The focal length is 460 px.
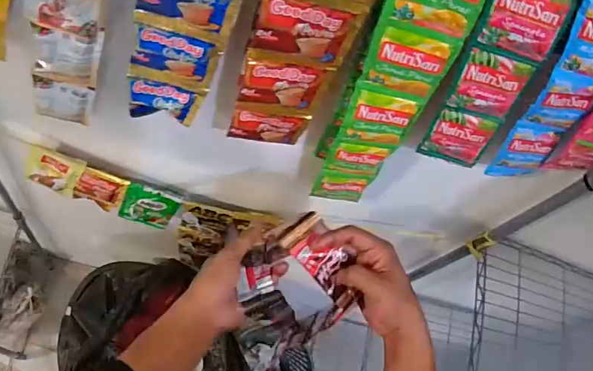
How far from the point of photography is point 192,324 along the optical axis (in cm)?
42.0

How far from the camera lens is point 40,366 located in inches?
49.00

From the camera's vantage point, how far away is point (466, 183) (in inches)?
24.21

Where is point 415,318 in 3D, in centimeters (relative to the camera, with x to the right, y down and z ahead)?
(12.8, 13.2, 45.5)

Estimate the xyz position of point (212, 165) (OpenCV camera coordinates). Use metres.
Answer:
(-0.131, -0.032, 0.718)

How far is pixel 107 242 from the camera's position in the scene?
1.33m

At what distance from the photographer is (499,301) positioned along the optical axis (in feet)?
2.20

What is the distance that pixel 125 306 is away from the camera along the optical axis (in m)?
0.83

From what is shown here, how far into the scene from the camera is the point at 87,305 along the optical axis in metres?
0.89

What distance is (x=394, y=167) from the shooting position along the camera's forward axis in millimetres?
657

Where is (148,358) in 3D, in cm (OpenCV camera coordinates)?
(-13.3, 16.1, 38.9)

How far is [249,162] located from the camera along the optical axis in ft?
2.31
